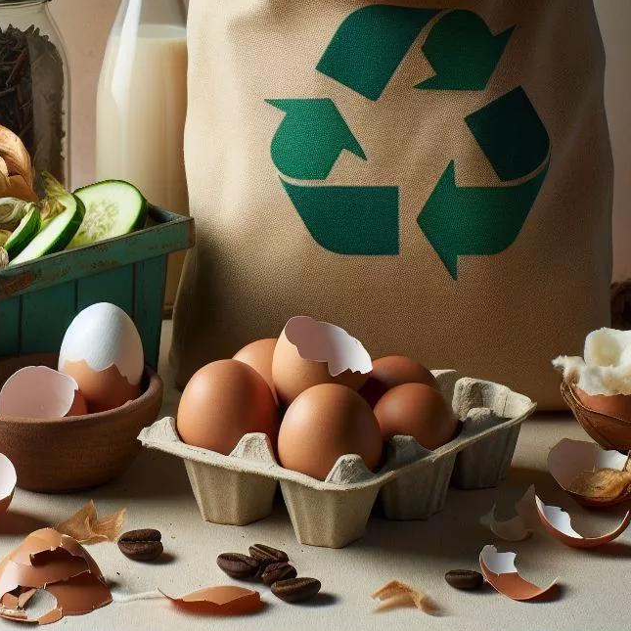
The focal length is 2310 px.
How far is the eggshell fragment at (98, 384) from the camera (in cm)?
119.1
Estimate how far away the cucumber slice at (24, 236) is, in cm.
127.8
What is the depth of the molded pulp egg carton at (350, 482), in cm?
114.5
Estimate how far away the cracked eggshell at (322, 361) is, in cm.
116.6
